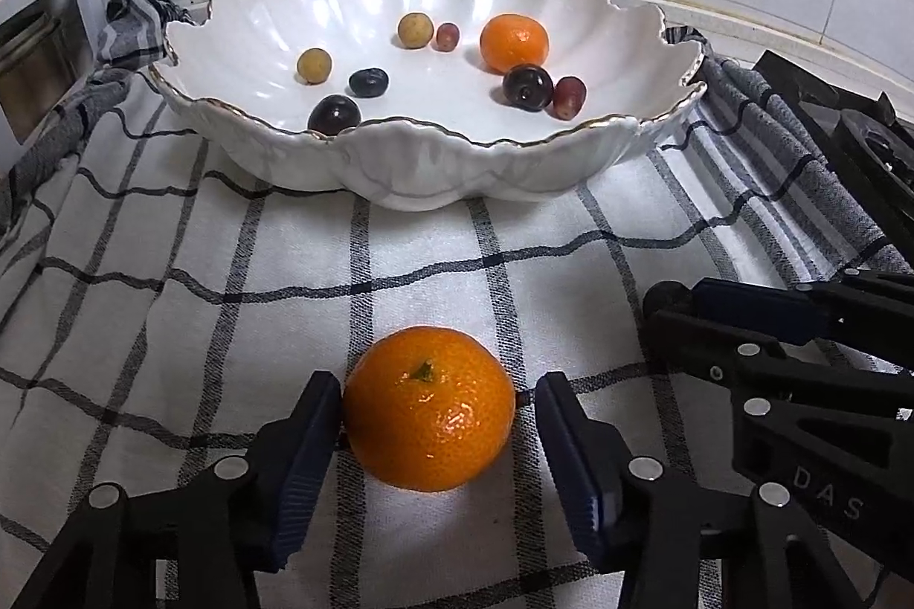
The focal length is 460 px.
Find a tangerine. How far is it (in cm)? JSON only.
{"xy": [427, 398], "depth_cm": 10.9}
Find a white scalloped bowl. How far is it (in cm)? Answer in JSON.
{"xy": [440, 140], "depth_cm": 12.2}
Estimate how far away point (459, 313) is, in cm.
16.8
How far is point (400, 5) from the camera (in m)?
0.310
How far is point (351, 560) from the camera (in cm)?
10.9
